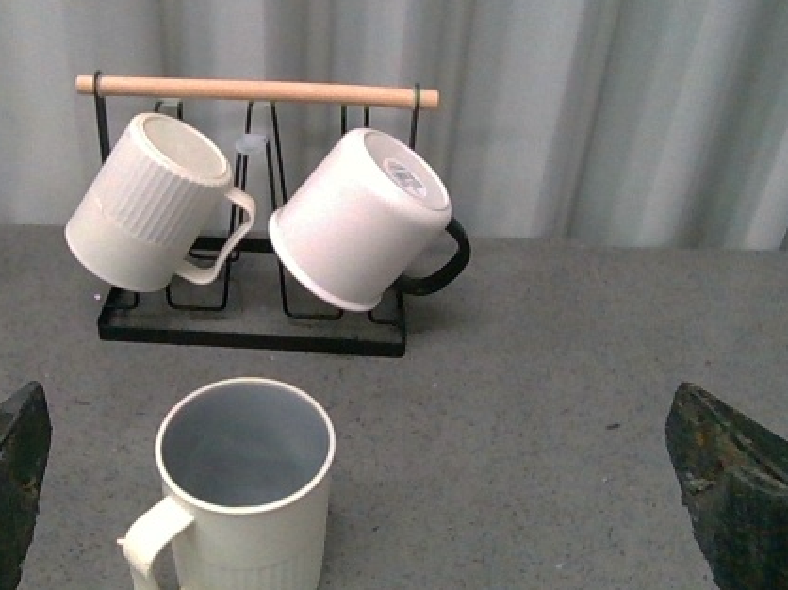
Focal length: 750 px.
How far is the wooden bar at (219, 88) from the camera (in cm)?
51.1
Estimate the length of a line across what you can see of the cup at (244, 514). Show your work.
True size ≈ 7.6 cm
Opposite edges: (157, 505), (324, 523)
Size in pixels = √((324 - 157)² + (523 - 505)²) = 168 px
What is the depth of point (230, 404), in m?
0.383
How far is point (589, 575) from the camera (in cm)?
39.1
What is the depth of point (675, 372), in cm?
53.1
